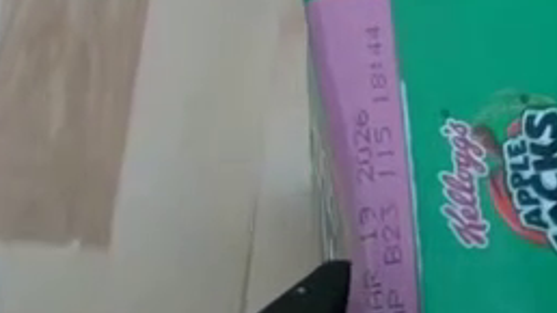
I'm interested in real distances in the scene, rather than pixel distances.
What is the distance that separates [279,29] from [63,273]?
0.105 m

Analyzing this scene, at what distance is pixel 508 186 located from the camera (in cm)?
8.4

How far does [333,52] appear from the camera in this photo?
95 millimetres

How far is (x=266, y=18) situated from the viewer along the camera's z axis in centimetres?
24.7

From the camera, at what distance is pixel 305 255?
0.222 metres

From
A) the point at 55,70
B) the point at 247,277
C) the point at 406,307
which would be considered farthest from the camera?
the point at 55,70

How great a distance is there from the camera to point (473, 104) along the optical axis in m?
0.088

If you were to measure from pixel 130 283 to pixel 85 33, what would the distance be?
86 mm

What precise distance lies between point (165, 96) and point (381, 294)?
16.8 centimetres

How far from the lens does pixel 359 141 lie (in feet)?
0.297

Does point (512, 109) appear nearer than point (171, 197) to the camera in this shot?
Yes

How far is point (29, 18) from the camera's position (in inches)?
9.91

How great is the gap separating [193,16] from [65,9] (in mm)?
42

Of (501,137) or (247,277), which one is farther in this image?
(247,277)

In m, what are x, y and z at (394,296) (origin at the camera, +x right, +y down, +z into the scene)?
(0.014, 0.017, 0.084)

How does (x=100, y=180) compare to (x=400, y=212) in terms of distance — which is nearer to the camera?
(x=400, y=212)

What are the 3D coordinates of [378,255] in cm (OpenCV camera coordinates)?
(1.3, 1.2, 8.6)

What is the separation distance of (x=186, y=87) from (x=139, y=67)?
17mm

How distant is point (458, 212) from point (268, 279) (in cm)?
14.3

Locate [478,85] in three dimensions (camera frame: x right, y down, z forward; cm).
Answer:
(2.6, -0.9, 8.8)

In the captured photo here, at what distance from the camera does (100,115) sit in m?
0.240

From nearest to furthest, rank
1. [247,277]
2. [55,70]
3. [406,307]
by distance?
[406,307] < [247,277] < [55,70]

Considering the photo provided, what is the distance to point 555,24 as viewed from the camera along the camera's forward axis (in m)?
0.089
